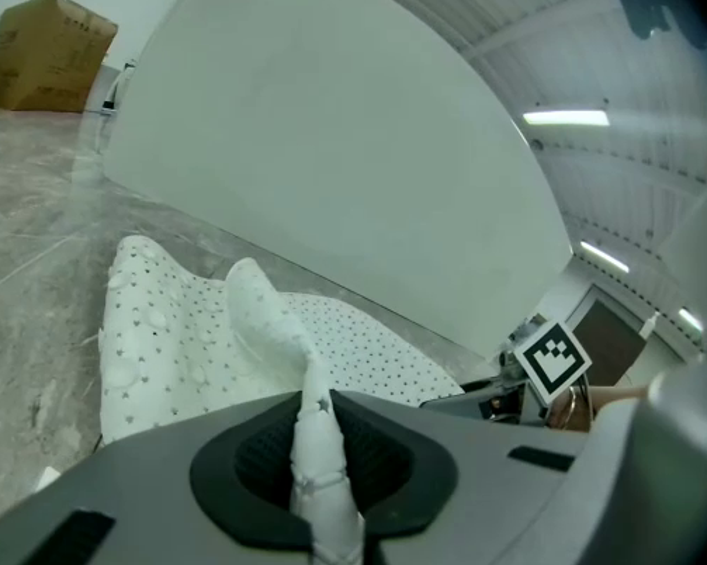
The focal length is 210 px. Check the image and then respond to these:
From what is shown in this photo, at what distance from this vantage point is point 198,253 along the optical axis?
0.25 m

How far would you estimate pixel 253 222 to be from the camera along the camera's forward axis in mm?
365

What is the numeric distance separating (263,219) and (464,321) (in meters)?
0.64

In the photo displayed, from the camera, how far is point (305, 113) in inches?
11.82

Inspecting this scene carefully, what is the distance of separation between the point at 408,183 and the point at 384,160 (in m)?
0.07

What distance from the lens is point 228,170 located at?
310mm

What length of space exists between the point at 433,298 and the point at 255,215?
47.9 centimetres

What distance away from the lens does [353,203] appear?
39.7 cm

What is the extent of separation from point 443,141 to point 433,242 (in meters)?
0.21

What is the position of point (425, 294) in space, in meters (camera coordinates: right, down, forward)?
(0.188, 0.030, 0.552)

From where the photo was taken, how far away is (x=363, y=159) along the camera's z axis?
1.186 feet

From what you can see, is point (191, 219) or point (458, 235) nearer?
point (191, 219)

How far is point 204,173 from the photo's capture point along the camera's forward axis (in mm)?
299

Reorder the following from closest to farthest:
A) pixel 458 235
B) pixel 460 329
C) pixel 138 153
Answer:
pixel 138 153
pixel 458 235
pixel 460 329

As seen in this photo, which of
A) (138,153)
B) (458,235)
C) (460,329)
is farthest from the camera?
(460,329)

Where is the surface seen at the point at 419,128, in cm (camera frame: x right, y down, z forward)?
(13.3, -28.9, 35.4)

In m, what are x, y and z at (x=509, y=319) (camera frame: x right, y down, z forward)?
(0.583, 0.130, 0.714)

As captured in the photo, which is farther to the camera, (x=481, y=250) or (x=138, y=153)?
(x=481, y=250)

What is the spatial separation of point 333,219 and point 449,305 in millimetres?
410

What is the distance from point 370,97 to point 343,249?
0.29 m

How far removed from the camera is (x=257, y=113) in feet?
0.92

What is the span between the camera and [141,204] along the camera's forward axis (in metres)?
0.24
